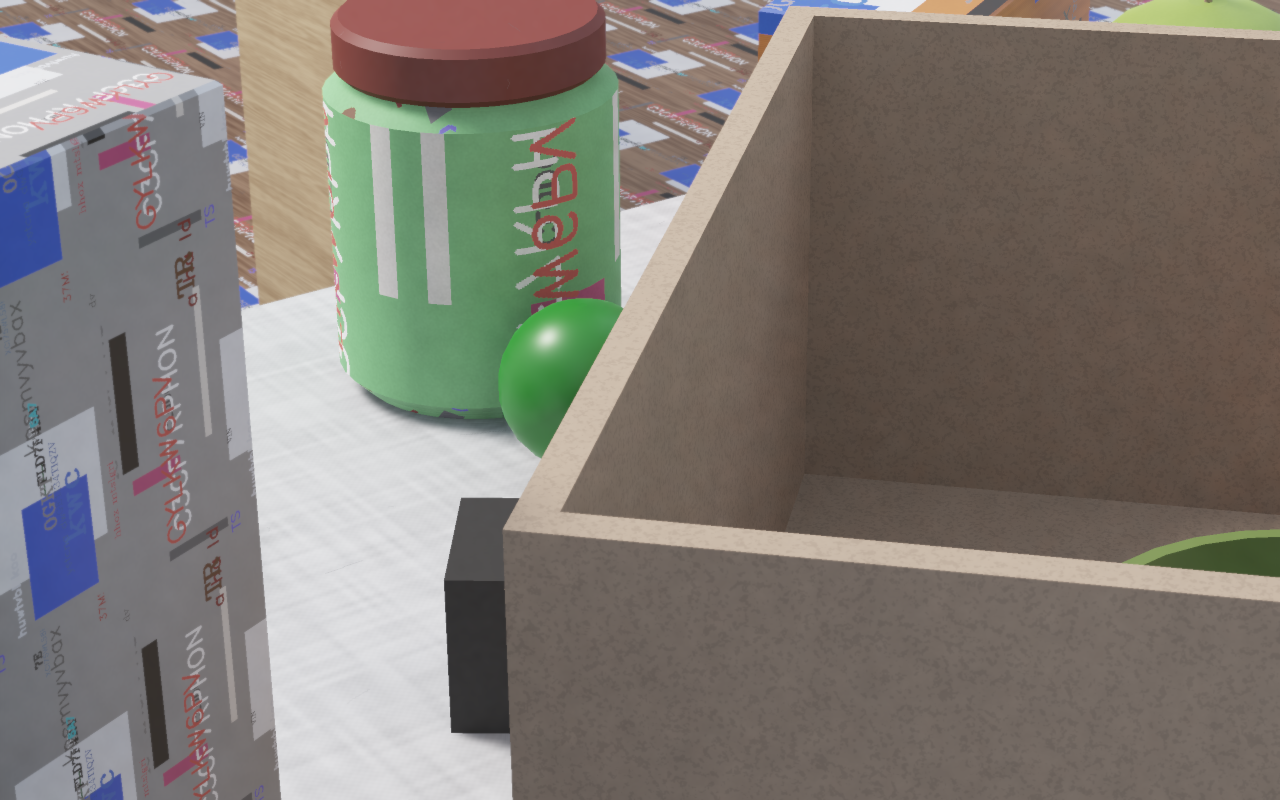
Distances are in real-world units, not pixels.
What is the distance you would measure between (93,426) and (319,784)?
17.2 cm

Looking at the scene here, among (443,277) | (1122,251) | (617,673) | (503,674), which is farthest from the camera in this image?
(443,277)

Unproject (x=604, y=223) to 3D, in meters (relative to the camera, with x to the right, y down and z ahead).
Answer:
(-0.009, -0.046, 0.667)

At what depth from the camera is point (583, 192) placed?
2.151 ft

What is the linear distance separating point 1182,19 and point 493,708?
33.3 centimetres

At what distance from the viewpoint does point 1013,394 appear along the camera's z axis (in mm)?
617

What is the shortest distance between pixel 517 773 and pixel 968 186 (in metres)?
0.26

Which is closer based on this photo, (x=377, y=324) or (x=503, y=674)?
(x=503, y=674)

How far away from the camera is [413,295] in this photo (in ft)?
2.15

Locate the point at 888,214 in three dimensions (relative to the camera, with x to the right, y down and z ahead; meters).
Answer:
(0.058, -0.043, 0.604)

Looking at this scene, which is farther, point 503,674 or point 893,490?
point 893,490

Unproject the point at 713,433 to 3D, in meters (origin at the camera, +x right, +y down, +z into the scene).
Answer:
(0.014, 0.006, 0.497)

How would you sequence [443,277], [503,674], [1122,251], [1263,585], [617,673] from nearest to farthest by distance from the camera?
[1263,585], [617,673], [503,674], [1122,251], [443,277]

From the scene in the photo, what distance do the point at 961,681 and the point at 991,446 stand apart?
268mm

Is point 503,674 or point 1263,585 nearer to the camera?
point 1263,585

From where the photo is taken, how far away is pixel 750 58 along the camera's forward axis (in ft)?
11.29

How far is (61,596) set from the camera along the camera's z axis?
369 millimetres

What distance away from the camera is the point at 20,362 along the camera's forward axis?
0.35 m

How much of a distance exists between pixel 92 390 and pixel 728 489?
18.4 centimetres

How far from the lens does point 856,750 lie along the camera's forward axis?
14.51 inches

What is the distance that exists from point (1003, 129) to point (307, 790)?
0.22 metres

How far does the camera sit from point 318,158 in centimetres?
248.7

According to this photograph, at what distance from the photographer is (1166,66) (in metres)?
0.58
